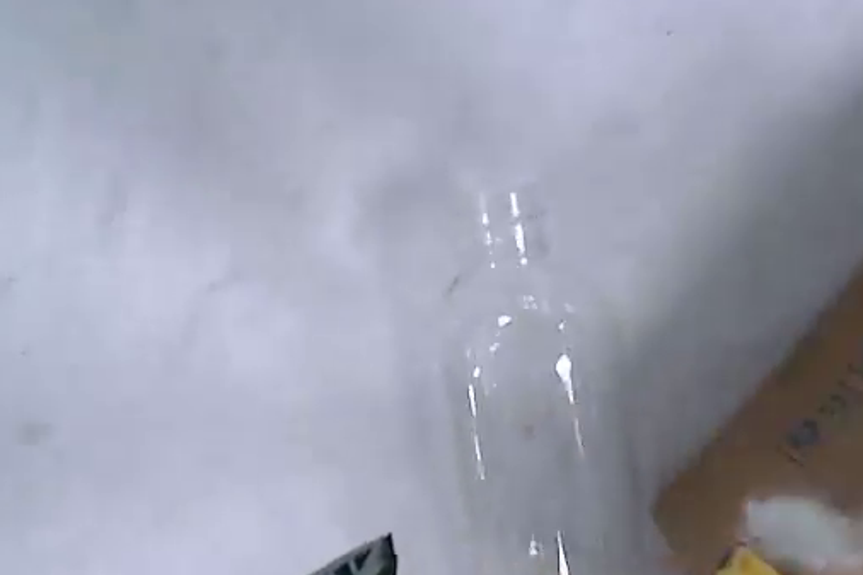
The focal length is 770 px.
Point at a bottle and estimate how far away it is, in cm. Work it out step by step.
Position in the image: (548, 553)
Opposite edges: (455, 470), (630, 452)
Span in the image = sqrt((630 - 455)^2 + (470 - 452)^2) = 176 px
Physical span: about 4.5 cm
Distance = focal length * physical span / span in the image = 770 * 4.5 / 176 = 19.7 cm
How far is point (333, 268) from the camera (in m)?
0.176
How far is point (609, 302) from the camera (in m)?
0.185
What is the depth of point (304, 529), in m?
0.197
